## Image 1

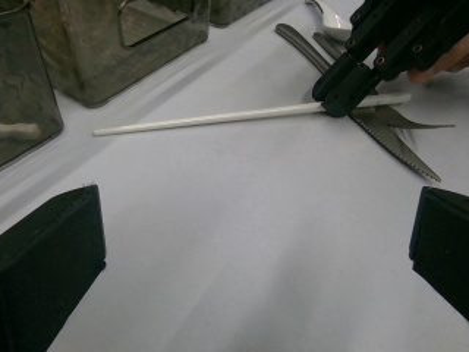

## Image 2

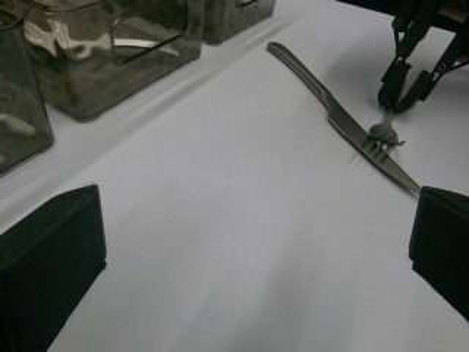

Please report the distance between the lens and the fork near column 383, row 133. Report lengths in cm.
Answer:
25.9 centimetres.
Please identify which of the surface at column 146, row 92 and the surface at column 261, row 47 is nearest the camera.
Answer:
The surface at column 146, row 92 is closest.
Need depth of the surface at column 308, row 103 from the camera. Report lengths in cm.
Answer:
Somewhere near 28.3 centimetres.
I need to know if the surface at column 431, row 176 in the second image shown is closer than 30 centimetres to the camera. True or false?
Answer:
true
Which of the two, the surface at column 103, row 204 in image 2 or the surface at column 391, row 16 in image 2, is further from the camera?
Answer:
The surface at column 391, row 16 in image 2 is the farther one.
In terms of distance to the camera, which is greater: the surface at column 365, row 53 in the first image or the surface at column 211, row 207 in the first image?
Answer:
It's the surface at column 365, row 53 in the first image.
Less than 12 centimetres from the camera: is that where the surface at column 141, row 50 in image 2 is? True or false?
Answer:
false
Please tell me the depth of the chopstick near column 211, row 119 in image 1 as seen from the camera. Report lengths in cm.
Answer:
Roughly 22.6 centimetres.
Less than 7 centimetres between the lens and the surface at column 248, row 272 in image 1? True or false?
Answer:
false
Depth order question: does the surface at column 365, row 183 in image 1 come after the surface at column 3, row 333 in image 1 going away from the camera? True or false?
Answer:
true
